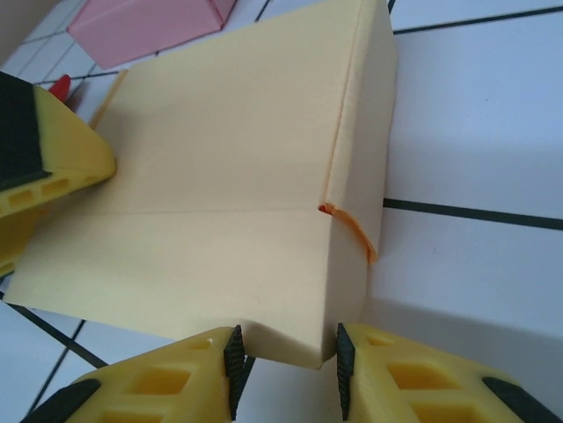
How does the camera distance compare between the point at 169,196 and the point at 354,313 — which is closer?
the point at 354,313

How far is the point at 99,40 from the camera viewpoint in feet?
0.989

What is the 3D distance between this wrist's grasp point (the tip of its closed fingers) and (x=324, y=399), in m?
0.031

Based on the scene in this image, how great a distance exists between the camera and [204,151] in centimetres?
12.9

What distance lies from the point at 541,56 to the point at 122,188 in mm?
176

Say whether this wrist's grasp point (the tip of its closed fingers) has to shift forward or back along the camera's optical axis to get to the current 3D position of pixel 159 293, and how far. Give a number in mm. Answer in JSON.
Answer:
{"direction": "forward", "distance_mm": 17}

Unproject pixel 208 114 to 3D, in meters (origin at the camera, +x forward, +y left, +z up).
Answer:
(0.139, 0.029, 0.040)

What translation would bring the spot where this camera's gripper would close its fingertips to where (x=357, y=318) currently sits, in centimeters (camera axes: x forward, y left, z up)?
(1.6, -2.2, 0.2)

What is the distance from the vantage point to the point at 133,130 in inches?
6.40

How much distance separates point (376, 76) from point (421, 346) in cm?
9.6

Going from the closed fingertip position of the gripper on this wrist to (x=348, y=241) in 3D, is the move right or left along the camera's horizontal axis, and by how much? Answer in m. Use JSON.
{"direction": "right", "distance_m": 0.018}

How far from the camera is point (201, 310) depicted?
0.100 metres

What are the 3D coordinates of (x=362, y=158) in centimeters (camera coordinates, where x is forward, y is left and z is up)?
(11.0, -2.6, 1.8)

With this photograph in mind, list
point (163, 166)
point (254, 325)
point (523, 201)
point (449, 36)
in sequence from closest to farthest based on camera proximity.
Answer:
point (254, 325) → point (523, 201) → point (163, 166) → point (449, 36)

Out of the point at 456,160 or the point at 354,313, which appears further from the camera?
the point at 456,160

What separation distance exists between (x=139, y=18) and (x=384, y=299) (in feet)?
0.926

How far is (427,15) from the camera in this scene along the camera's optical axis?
0.573 ft

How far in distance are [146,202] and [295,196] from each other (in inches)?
2.52

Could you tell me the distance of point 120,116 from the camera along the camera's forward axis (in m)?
0.175

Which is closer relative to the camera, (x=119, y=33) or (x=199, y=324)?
(x=199, y=324)

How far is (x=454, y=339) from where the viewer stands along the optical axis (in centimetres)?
10.2

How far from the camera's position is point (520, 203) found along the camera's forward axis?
0.368ft

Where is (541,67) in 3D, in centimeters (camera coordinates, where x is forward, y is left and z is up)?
(13.3, -10.0, 5.7)

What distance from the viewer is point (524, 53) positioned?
139 millimetres

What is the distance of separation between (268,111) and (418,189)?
0.062 meters

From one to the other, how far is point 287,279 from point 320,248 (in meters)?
0.012

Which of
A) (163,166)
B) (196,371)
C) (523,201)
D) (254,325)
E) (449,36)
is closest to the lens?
(196,371)
